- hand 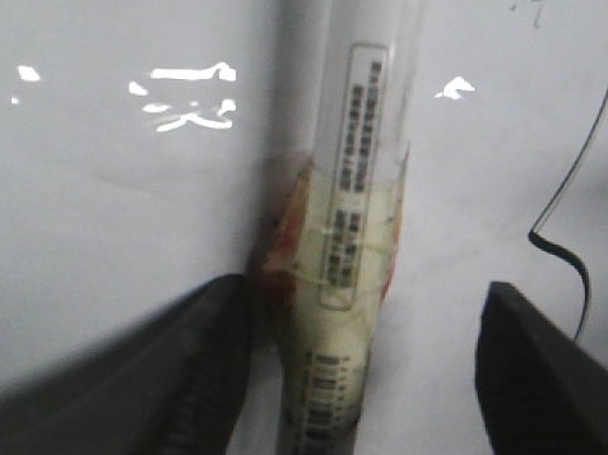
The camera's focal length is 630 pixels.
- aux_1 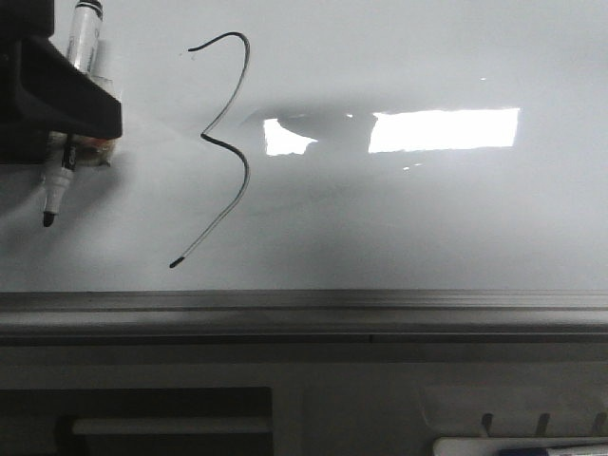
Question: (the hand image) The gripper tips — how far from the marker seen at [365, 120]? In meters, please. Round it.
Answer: 0.04

